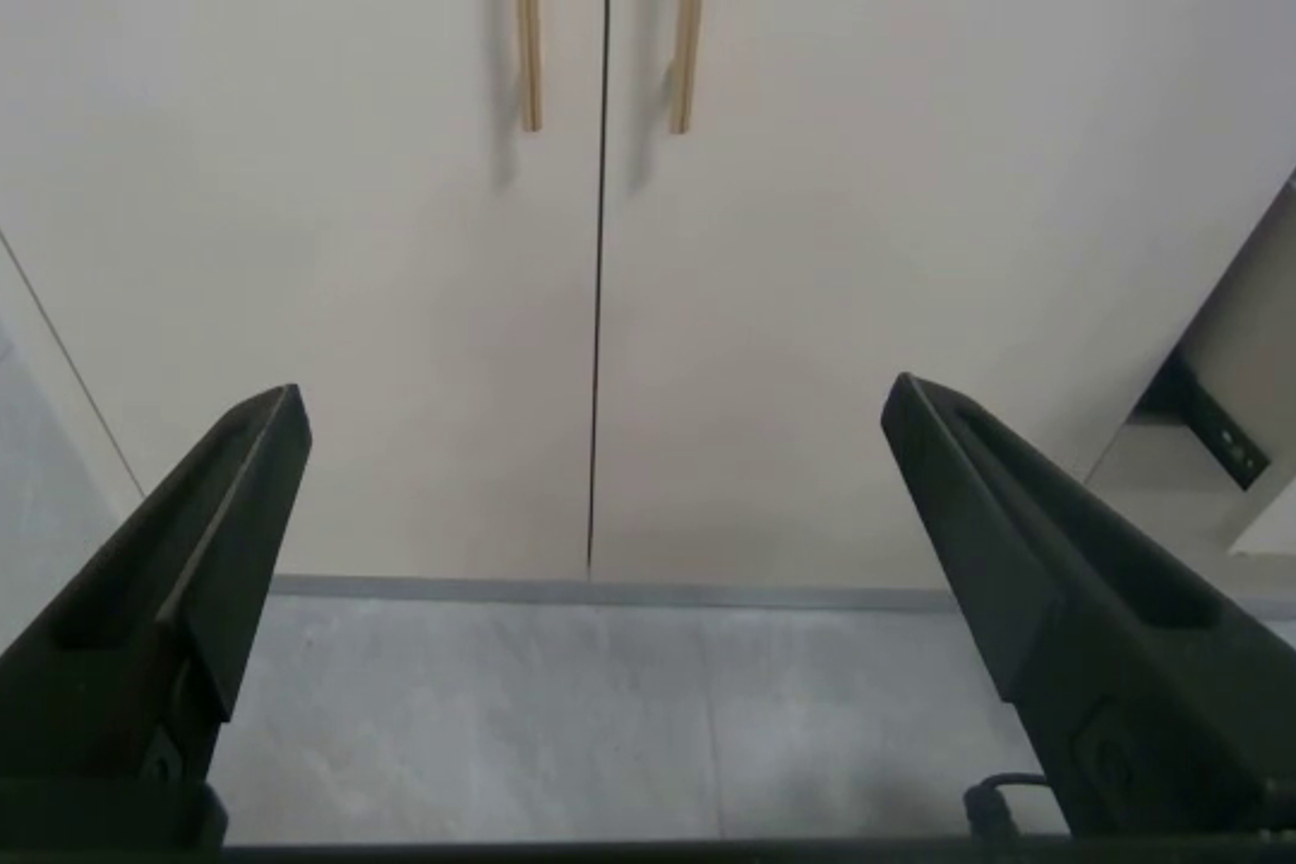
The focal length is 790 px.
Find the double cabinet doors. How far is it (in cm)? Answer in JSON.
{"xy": [786, 313], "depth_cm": 51.4}
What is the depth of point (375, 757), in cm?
72.9
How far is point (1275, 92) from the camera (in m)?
0.400
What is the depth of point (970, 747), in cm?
72.1
